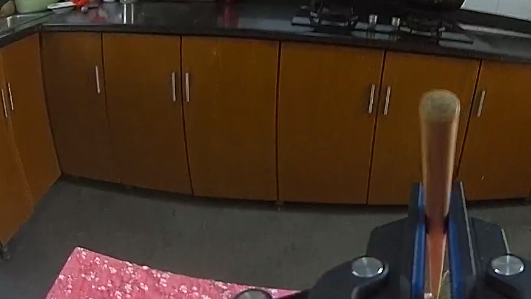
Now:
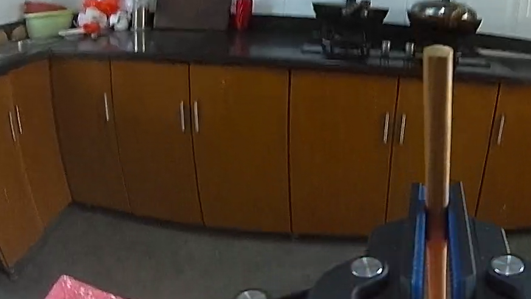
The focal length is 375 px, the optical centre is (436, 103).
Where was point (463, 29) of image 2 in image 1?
[448, 5]
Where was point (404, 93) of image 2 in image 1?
[390, 66]
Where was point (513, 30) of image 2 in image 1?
[495, 7]
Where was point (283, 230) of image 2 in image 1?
[269, 198]
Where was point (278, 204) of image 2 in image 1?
[265, 172]
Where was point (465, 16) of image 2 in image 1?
out of view
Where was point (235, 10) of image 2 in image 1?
out of view
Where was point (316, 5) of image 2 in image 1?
out of view
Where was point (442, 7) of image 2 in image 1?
out of view
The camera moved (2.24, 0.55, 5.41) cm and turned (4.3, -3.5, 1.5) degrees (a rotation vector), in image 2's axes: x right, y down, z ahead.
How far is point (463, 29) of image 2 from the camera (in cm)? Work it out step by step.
Match in image 1: (448, 5)
Lens distortion: small
Corrected for the turn = (448, 5) rotated by (-4.3, 3.5, -1.5) degrees = (468, 34)
Shift in x = 468 − 463 = 5 px, too small to triangulate
Depth by eye ≈ 150.3 cm
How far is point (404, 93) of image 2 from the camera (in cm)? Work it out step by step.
Match in image 1: (390, 66)
Lens distortion: small
Corrected for the turn = (390, 66) rotated by (-4.3, 3.5, -1.5) degrees = (413, 95)
Shift in x = 413 − 404 = 9 px, too small to triangulate
Depth by eye ≈ 129.8 cm
